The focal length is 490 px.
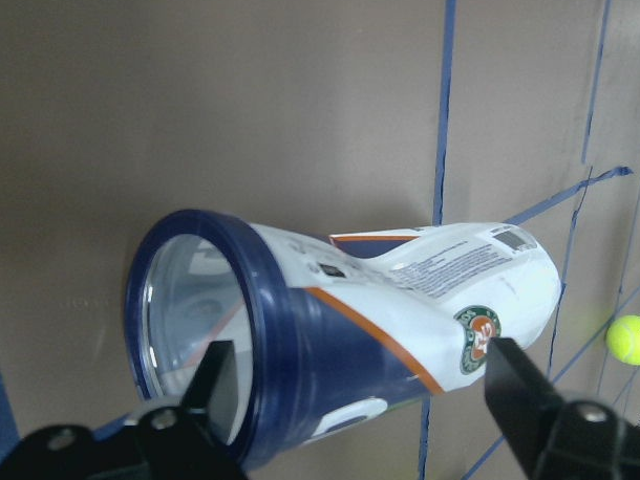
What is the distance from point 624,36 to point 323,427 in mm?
495

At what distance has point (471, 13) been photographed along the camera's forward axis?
0.276 m

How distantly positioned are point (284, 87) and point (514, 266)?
131mm

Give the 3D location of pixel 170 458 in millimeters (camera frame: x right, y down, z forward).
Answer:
(-27, 39, 89)

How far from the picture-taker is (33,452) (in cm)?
9.4

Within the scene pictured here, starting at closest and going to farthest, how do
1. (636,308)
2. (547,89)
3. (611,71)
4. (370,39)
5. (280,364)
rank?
(280,364) < (370,39) < (547,89) < (611,71) < (636,308)

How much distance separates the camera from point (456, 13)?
267 millimetres

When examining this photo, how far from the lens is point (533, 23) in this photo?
1.080 ft

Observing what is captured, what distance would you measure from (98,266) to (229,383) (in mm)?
65

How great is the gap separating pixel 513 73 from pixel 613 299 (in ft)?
1.597

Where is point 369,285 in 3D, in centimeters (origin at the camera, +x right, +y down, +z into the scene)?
(1.5, 1.4, 15.2)

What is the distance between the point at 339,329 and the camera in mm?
134

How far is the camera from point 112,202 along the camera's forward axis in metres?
0.163

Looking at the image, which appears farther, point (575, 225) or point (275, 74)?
point (575, 225)

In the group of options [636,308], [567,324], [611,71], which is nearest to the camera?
[611,71]

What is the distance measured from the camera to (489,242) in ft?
0.775

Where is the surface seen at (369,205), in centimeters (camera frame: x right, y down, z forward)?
(2.6, -1.8, 25.7)

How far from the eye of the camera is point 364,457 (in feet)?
1.041

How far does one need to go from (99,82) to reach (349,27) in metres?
0.113

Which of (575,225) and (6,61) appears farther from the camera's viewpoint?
(575,225)

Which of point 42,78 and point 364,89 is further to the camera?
point 364,89

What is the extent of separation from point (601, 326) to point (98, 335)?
686 mm

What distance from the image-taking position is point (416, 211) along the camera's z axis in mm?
288
